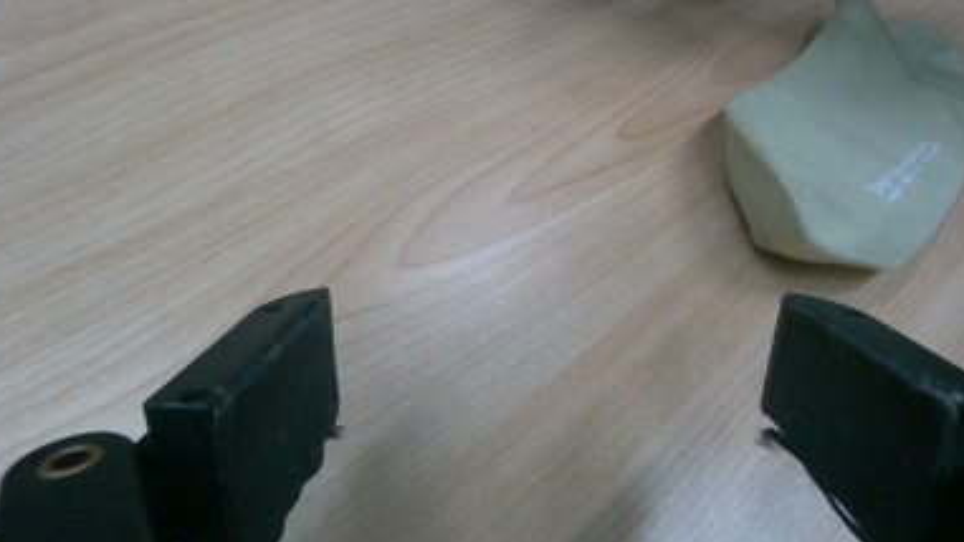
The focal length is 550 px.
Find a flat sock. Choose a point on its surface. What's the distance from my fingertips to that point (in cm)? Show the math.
Where the fingertips would meet: at (547, 340), depth ≈ 11.4 cm
Flat sock: at (856, 158), depth ≈ 19.4 cm
Forward = object depth - fingertip depth = 19.4 - 11.4 = 8.0 cm
Right of the fingertips ≈ 11.7 cm
Down from the fingertips ≈ -5.9 cm
Distance = √(forward² + right² + down²) = √(8.0² + 11.7² + (-5.9)²) = 15.4 cm
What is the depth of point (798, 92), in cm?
21.2
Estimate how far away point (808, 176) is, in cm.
18.4
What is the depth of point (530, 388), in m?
0.126
